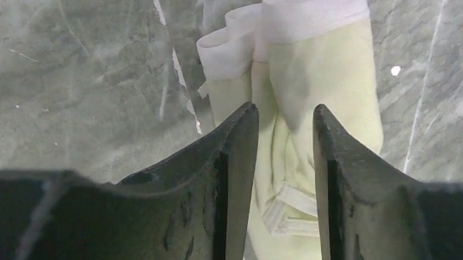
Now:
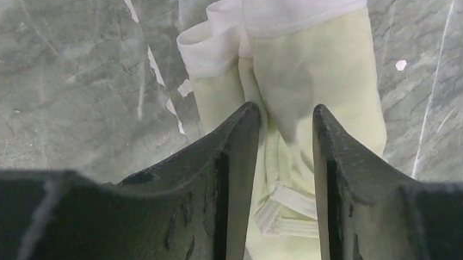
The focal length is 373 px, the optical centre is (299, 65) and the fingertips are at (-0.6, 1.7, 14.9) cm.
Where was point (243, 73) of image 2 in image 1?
[255, 76]
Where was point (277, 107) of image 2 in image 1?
[289, 110]
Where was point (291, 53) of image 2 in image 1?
[303, 59]
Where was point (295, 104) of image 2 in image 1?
[305, 107]
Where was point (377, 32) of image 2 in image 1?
[376, 39]
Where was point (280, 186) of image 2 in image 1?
[286, 186]
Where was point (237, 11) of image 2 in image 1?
[255, 18]
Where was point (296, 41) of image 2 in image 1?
[308, 47]
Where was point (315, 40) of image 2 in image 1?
[324, 46]
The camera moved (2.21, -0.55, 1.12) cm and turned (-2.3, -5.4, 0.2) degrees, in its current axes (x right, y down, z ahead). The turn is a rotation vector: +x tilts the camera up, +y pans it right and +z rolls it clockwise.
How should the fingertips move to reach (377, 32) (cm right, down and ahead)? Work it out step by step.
Same point in image 1: (376, 39)
Lens distortion: small
Corrected for the turn = (376, 39) rotated by (2.3, 5.4, -0.2) degrees = (414, 23)
Parallax in x = 414 - 377 = 37 px
Pixels from centre = 414 - 299 = 115 px
Depth = (focal length * move right - pixels from centre * move ahead) / parallax = (373 * 2.21 - 115 * 1.12) / 37 = (824.33 - 128.8) / 37 = 695.53 / 37 = 18.8 cm
Right of the camera = (x - centre x) * depth / focal length = (377 - 299) * 18.8 / 373 = 3.9 cm
Down from the camera = (y - centre y) * depth / focal length = (32 - 65) * 18.8 / 373 = -1.7 cm
From the fingertips = (right, down, depth) - fingertips = (3.9, -1.7, 18.8) - (-0.6, 1.7, 14.9) = (4.5, -3.4, 3.9) cm
Would the fingertips close on that exact spot? no
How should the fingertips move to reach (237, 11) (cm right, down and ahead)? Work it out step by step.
Same point in image 1: (255, 18)
Lens distortion: small
Corrected for the turn = (255, 18) rotated by (2.3, 5.4, -0.2) degrees = (290, 3)
Parallax in x = 290 - 237 = 53 px
Pixels from centre = 290 - 299 = -9 px
Depth = (focal length * move right - pixels from centre * move ahead) / parallax = (373 * 2.21 - (-9) * 1.12) / 53 = (824.33 - (-10.08)) / 53 = 834.41 / 53 = 15.7 cm
Right of the camera = (x - centre x) * depth / focal length = (237 - 299) * 15.7 / 373 = -2.6 cm
Down from the camera = (y - centre y) * depth / focal length = (11 - 65) * 15.7 / 373 = -2.3 cm
From the fingertips = (right, down, depth) - fingertips = (-2.6, -2.3, 15.7) - (-0.6, 1.7, 14.9) = (-2.0, -4.0, 0.8) cm
Would the fingertips close on that exact spot? no
